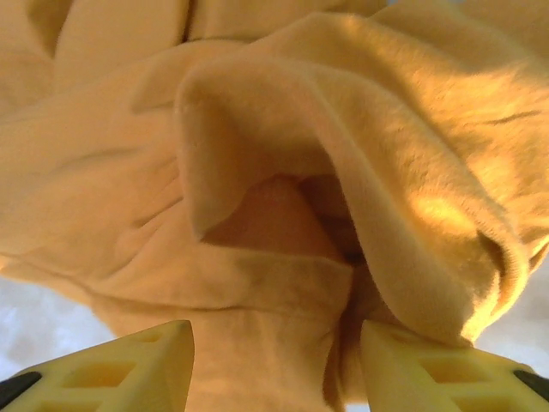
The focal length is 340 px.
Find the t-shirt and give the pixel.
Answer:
(283, 129)

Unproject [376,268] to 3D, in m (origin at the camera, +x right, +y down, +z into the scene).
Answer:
(0.023, 0.014, 0.078)

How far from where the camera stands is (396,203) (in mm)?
81

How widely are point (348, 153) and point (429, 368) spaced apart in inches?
1.92

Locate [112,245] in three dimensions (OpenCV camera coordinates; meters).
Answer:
(-0.071, 0.016, 0.148)

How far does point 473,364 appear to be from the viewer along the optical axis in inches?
2.67

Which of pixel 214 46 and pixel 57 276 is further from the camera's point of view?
pixel 57 276

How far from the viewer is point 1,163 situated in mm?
165

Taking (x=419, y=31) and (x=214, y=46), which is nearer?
(x=419, y=31)

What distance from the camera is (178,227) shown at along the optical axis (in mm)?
126

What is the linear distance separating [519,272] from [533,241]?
0.113 feet

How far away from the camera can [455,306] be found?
0.235 ft

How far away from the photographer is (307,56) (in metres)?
0.102

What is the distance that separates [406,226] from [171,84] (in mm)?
104

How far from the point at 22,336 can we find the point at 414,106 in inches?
10.12

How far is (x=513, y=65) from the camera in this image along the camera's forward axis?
0.303ft

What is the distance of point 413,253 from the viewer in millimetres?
74

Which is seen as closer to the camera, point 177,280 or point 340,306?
point 340,306
